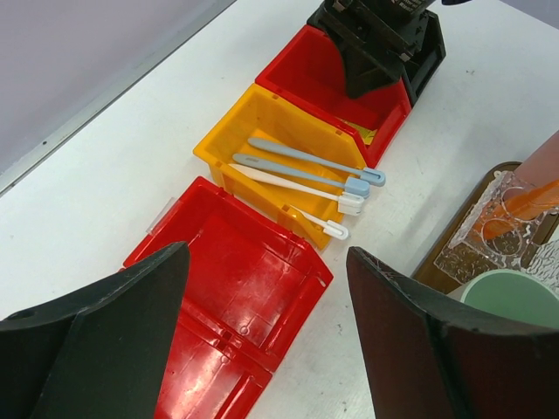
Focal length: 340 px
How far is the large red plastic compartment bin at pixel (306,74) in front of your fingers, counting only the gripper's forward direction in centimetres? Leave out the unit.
41.0
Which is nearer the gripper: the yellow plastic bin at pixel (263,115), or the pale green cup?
pale green cup
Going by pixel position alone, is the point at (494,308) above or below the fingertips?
below
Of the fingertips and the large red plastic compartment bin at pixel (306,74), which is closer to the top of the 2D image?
the large red plastic compartment bin at pixel (306,74)
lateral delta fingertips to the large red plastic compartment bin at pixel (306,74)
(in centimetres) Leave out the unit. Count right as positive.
4.2
